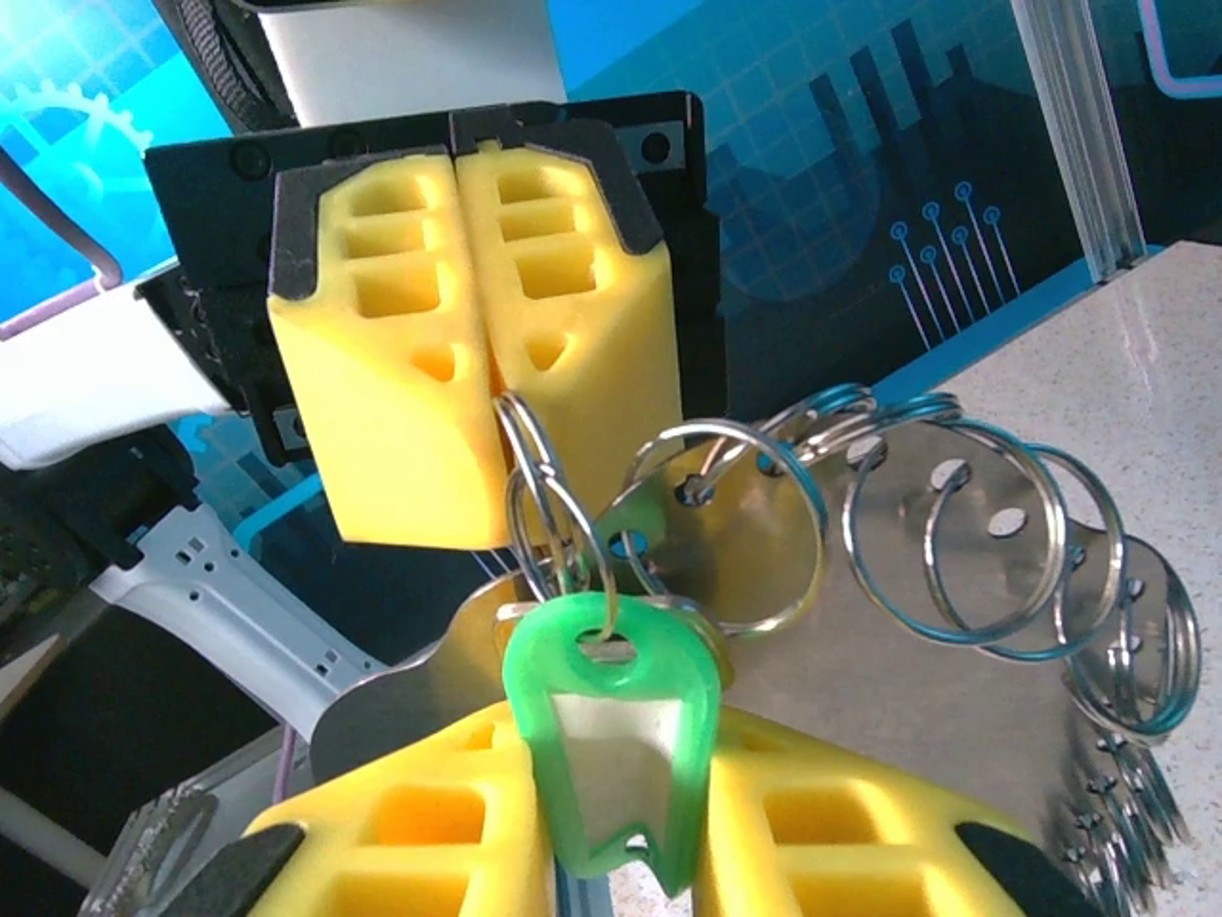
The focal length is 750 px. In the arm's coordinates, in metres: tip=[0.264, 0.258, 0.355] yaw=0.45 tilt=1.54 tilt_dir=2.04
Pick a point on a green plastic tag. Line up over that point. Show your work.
Green plastic tag: pixel (617, 726)
Spot straight below the gripper: (625, 743)
Gap right in the picture ~ 0.008 m
Gap up in the picture ~ -0.014 m, after correcting for the viewing angle (in raw pixels, the point is above the landing spot)
Picture right, in the arm's axes = (cos(yaw), sin(yaw)) = (cos(0.45), sin(0.45)) = (0.900, 0.435)
Picture up, in the arm's axes = (-sin(yaw), cos(yaw)) = (-0.435, 0.900)
Move = gap right * picture right + gap up * picture up = 0.008 * (0.900, 0.435) + (-0.014) * (-0.435, 0.900) = (0.013, -0.009) m
New position = tip + move = (0.264, 0.258) + (0.013, -0.009) = (0.277, 0.249) m
Distance to move = sqrt(0.013**2 + (-0.009)**2) = 0.016 m
Lined up to begin with (within 0.02 m)? 0.016 < 0.02, so yes
